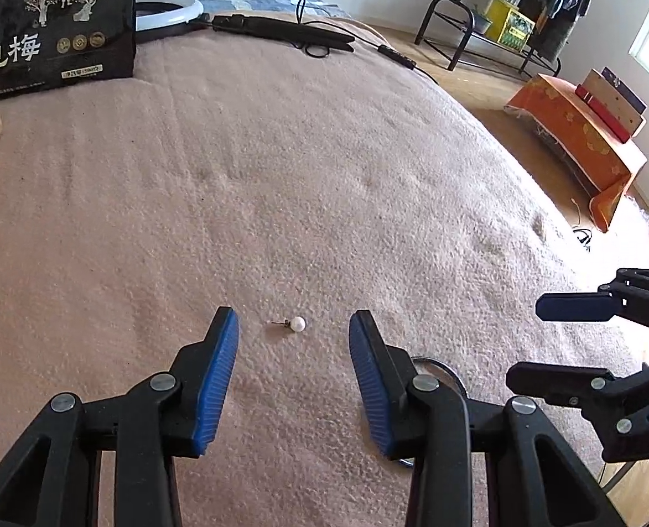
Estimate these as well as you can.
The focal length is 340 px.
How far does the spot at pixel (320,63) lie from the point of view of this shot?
397 mm.

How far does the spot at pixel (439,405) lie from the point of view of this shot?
73 mm.

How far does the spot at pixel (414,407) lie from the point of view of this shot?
76 mm.

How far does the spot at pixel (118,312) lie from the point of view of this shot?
161 mm.

